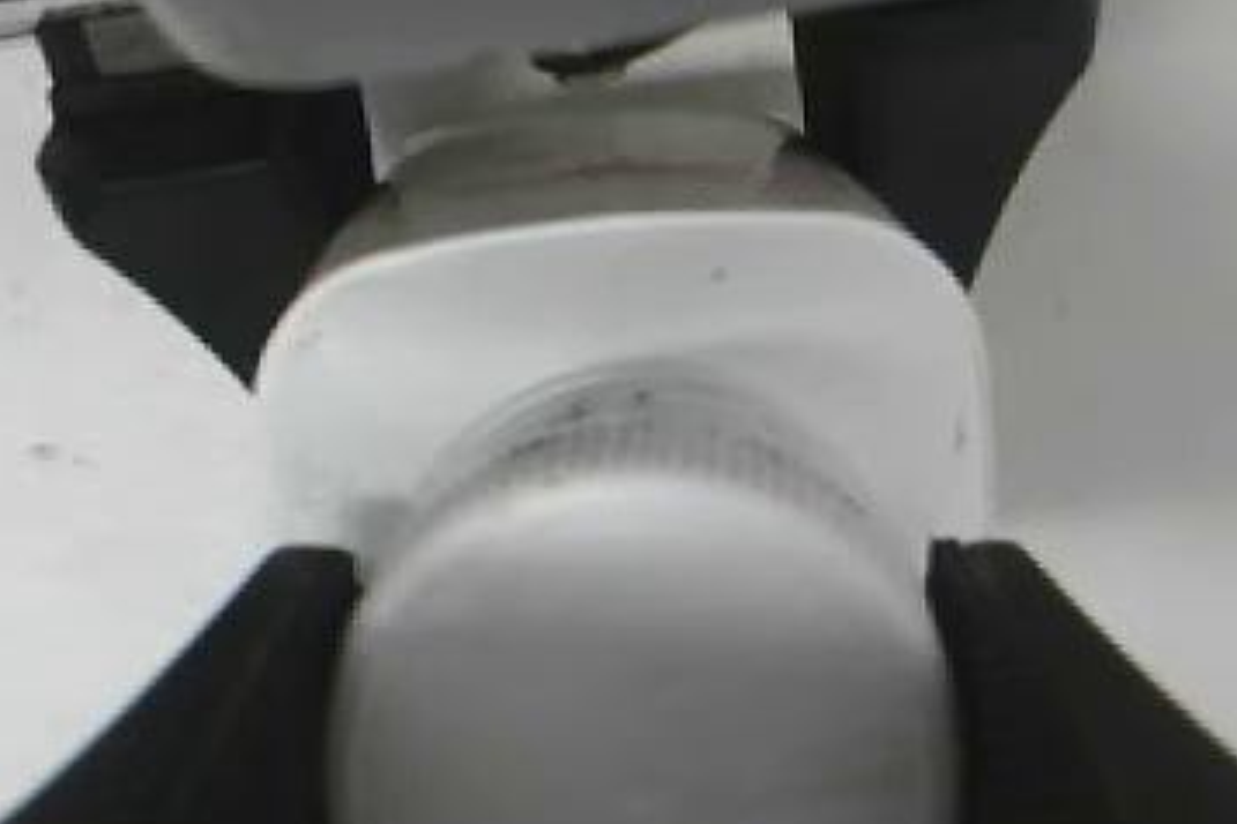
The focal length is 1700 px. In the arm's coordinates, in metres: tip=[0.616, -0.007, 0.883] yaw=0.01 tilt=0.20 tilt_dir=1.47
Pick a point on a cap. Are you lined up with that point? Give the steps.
Cap: at (646, 801)
Spot straight below the gripper: (646, 670)
Error right in the picture: about -0.001 m
Error up in the picture: about 0.003 m
Picture right, in the arm's axes = (cos(yaw), sin(yaw)) = (cos(0.01), sin(0.01)) = (1.000, 0.010)
Picture up, in the arm's axes = (-sin(yaw), cos(yaw)) = (-0.010, 1.000)
Move = error right * picture right + error up * picture up = -0.001 * (1.000, 0.010) + 0.003 * (-0.010, 1.000) = (-0.001, 0.003) m
Goal = tip + move = (0.616, -0.007) + (-0.001, 0.003) = (0.615, -0.004) m
Distance to move = sqrt((-0.001)^2 + 0.003^2) = 0.003 m
Lined up (within 0.02 m)? 0.003 < 0.02, so yes
